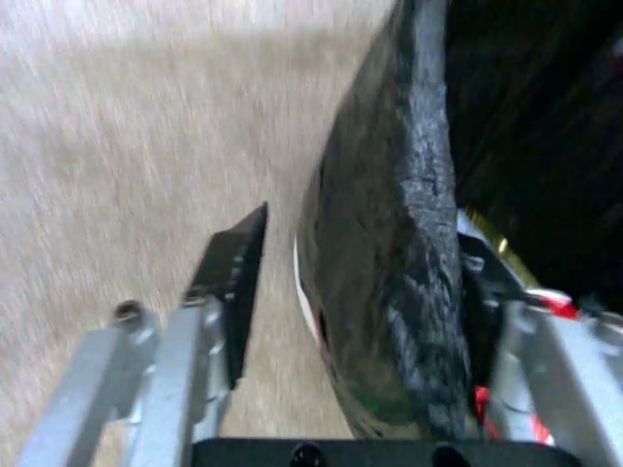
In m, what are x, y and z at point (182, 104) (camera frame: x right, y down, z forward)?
(-0.137, -0.103, 0.335)

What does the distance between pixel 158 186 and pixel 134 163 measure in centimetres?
2.8

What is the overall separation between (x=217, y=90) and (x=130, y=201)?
0.128 meters

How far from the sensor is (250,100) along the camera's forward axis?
35.9cm

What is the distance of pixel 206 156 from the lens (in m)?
0.335

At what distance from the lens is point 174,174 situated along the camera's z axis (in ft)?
1.059

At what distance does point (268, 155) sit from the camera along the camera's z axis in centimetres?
35.6

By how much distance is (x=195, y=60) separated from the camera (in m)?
0.348

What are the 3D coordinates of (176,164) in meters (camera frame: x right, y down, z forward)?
(-0.140, -0.054, 0.325)

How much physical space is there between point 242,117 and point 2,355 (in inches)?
10.87

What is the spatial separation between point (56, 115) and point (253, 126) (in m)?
0.186

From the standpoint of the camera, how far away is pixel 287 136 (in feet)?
1.197

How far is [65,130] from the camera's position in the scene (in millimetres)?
293

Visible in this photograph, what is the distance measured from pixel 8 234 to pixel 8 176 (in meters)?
0.042

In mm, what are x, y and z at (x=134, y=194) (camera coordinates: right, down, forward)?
(-176, -29, 311)

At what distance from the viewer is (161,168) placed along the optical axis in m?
0.321

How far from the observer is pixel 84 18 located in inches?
11.64
